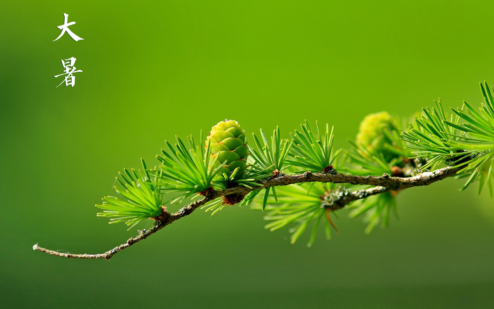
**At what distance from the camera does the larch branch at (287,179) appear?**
approx. 8.5 in

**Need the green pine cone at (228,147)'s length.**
approx. 1.1 in

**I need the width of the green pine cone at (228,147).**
approx. 0.8 in

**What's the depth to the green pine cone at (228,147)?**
approx. 8.7 in

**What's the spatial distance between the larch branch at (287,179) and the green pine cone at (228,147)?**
approx. 1.3 in

